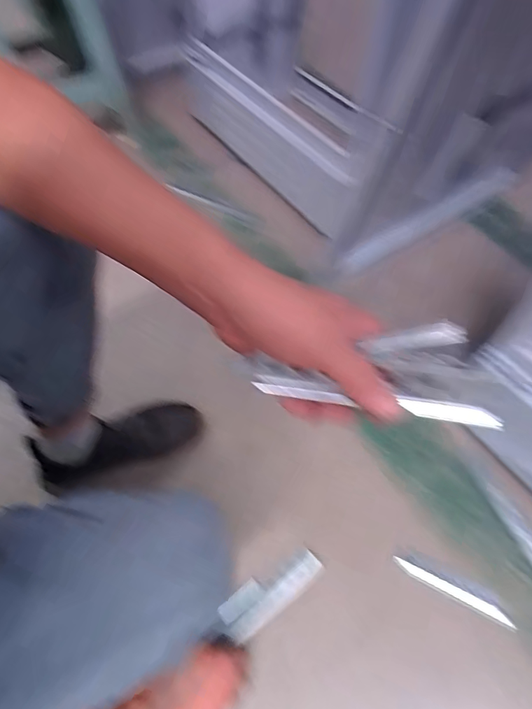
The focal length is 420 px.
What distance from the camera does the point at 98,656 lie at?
33.6 centimetres

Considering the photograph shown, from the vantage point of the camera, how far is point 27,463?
0.78m

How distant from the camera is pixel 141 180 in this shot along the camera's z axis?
0.926 feet

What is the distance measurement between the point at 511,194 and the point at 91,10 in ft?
3.86

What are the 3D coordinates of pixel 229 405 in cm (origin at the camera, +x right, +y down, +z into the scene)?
(-6.3, 8.9, 74.3)

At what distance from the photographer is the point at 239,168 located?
1177 mm

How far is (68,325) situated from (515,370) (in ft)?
1.95

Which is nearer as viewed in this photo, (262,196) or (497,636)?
(497,636)

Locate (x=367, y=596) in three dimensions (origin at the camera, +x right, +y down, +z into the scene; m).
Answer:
(0.156, 0.370, 0.649)

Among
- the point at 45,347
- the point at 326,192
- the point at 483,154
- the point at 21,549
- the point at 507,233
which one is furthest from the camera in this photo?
the point at 507,233

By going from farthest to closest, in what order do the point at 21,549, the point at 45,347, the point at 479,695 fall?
the point at 479,695 → the point at 45,347 → the point at 21,549

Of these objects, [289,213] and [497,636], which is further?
[289,213]

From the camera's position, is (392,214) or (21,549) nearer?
(21,549)

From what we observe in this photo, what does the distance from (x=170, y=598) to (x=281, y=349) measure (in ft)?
0.88

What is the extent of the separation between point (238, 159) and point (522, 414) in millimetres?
933

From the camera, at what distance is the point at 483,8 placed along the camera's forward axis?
0.40 m

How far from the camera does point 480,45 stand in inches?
18.86

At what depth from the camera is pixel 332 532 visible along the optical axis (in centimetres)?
69.1

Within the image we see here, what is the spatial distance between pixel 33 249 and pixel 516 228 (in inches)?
43.41

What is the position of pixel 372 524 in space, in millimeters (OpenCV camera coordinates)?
(171, 275, 687)

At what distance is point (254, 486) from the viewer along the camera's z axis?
733mm

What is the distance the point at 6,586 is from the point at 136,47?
1.32m

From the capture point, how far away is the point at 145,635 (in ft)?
1.16
